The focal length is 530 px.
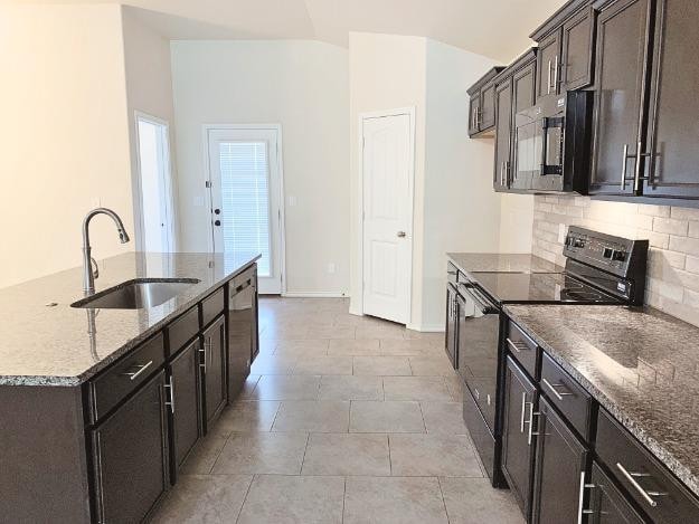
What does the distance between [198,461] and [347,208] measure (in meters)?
4.12

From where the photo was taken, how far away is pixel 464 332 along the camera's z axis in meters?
3.14

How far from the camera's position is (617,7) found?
6.44ft

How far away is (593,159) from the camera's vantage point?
7.20 ft

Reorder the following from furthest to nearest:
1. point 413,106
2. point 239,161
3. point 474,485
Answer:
point 239,161, point 413,106, point 474,485

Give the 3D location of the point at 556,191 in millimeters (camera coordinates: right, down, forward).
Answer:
(939, -320, 2416)

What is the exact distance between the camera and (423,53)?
15.4 ft

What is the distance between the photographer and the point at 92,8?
481cm

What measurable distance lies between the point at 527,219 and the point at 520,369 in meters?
2.28

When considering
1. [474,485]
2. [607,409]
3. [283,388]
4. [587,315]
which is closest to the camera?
[607,409]

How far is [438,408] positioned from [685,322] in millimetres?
1682

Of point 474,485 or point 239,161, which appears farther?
point 239,161

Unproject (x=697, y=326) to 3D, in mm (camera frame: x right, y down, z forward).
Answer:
(1263, 236, 1935)

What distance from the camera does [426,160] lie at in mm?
4836

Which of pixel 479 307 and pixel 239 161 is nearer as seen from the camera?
pixel 479 307

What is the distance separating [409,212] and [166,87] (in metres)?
3.17

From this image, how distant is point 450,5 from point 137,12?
9.94ft

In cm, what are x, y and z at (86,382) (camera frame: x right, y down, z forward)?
(-77, 36, 157)

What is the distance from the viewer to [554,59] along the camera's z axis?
2.54 metres

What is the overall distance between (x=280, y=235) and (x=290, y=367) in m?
2.67

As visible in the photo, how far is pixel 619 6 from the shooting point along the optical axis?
1953 mm

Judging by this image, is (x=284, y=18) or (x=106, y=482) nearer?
(x=106, y=482)

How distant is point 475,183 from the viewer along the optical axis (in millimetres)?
4914
